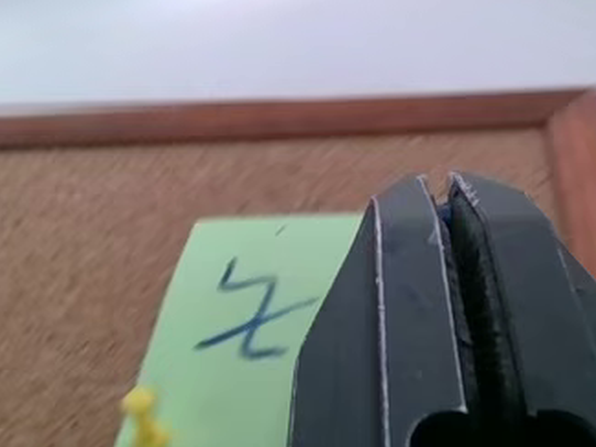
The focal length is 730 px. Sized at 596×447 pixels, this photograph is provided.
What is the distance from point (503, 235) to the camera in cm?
7.5

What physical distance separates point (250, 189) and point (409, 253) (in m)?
0.142

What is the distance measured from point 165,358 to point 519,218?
0.375ft

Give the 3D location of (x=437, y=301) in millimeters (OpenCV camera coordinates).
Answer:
(13, 7, 68)

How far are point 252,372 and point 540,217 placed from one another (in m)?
0.102

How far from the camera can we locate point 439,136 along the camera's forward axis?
0.720ft

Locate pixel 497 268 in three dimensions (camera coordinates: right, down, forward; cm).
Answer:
(2.0, 0.4, 7.0)

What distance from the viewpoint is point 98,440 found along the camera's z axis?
6.30 inches

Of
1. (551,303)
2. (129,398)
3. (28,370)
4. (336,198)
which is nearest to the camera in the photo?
(551,303)

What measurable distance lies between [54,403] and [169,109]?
0.112m

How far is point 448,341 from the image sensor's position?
2.52 inches

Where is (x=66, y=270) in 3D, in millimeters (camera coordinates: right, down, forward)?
(-62, 12, 200)

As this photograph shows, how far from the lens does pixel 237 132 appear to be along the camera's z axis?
0.768ft

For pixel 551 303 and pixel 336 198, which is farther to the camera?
pixel 336 198

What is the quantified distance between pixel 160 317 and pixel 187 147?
0.070 meters

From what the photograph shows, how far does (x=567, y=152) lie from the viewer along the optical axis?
200mm

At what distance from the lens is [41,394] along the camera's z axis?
0.562 ft

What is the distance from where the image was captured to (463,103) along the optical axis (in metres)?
0.225

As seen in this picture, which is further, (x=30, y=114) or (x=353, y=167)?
(x=30, y=114)

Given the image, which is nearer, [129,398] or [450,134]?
[129,398]

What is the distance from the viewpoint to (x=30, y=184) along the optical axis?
231 millimetres

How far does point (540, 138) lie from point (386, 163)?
0.047 metres

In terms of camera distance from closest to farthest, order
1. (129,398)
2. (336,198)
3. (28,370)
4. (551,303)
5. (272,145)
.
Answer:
(551,303) < (129,398) < (28,370) < (336,198) < (272,145)
